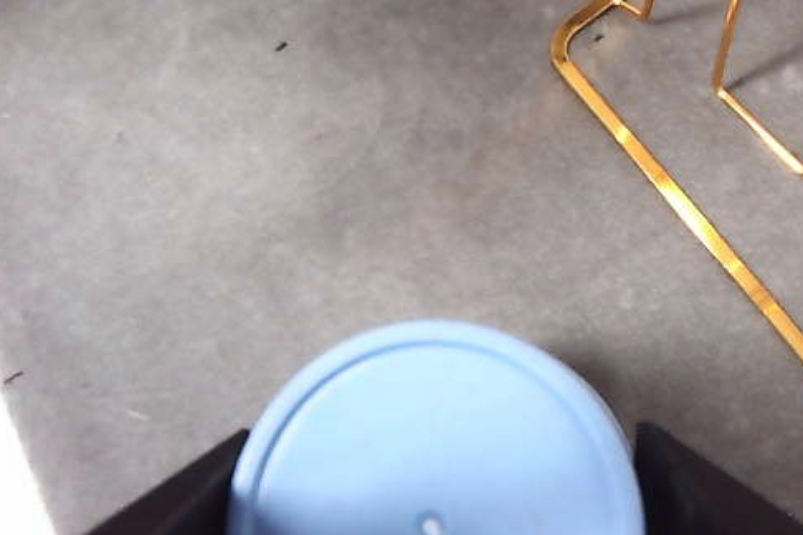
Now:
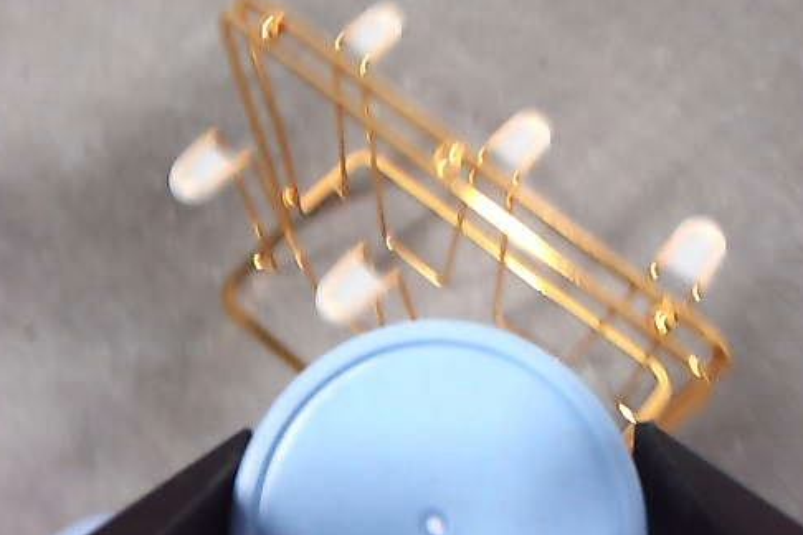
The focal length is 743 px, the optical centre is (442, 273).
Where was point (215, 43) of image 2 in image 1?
out of view
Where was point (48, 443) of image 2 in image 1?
[286, 202]
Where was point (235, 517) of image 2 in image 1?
on the gripper
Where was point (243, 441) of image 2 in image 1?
on the gripper
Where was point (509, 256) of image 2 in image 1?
out of view
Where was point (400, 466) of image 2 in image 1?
moved
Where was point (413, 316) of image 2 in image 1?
out of view
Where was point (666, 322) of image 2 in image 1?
out of view
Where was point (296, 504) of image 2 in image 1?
moved
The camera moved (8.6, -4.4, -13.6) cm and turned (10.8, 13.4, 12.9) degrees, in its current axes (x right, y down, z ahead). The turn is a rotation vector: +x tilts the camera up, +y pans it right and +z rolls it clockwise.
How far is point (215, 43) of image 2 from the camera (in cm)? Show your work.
Match in image 1: out of view, so can't triangulate
Depth by eye ≈ 50.0 cm
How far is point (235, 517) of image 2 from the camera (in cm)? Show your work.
Match in image 1: it moves with the camera, so can't triangulate
Depth by eye ≈ 10.5 cm
